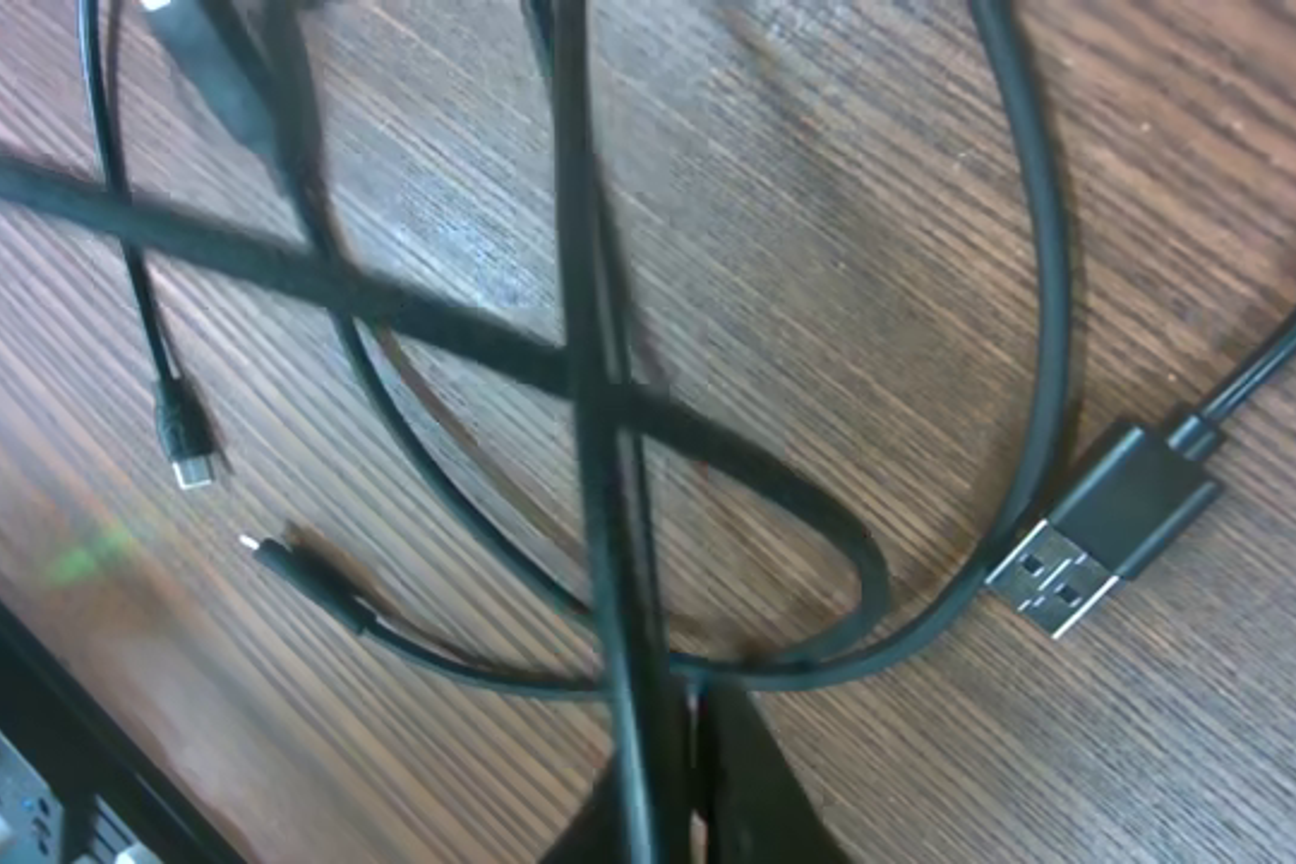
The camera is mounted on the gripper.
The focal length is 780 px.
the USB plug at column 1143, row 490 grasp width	0.6 inches
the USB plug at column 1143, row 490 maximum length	1.4 inches
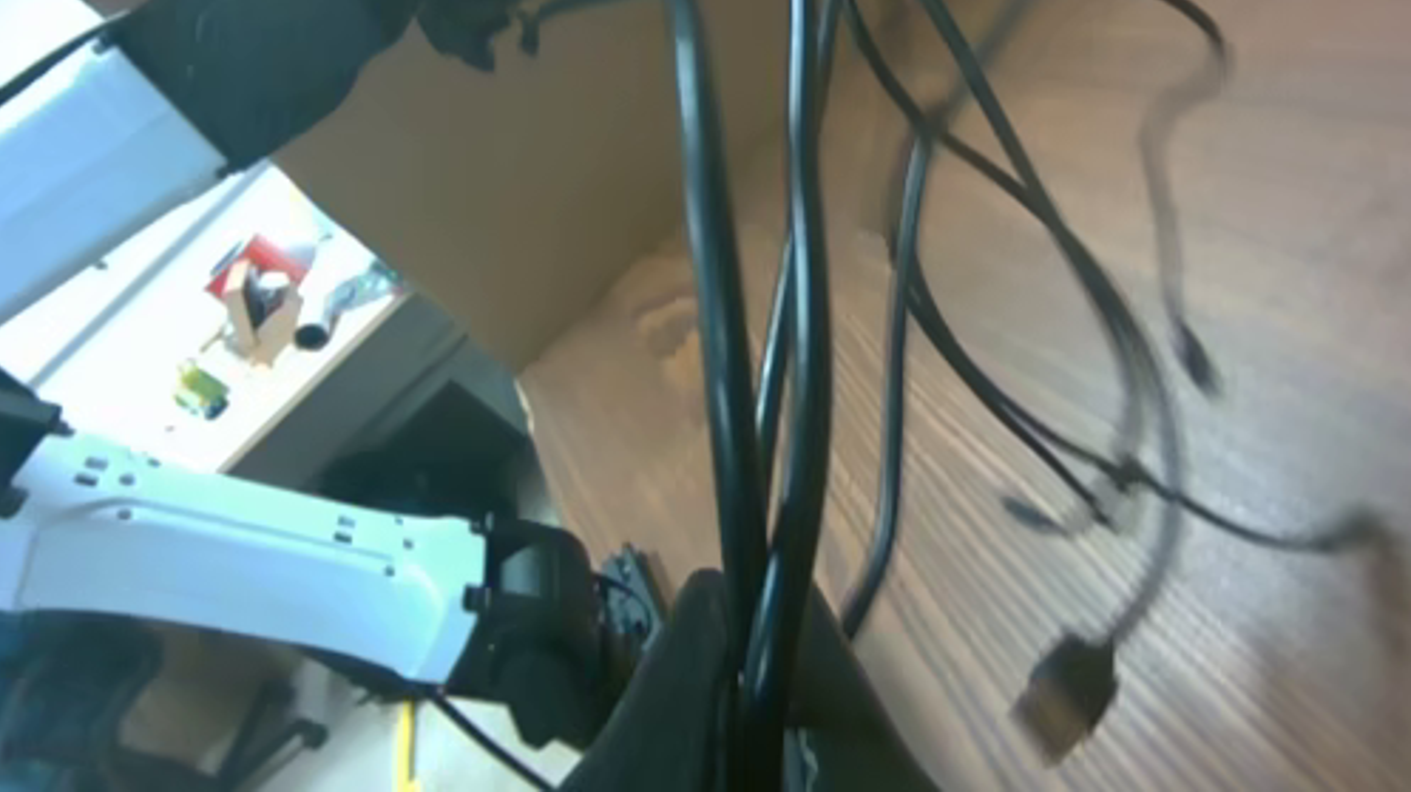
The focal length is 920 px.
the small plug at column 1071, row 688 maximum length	2.1 inches
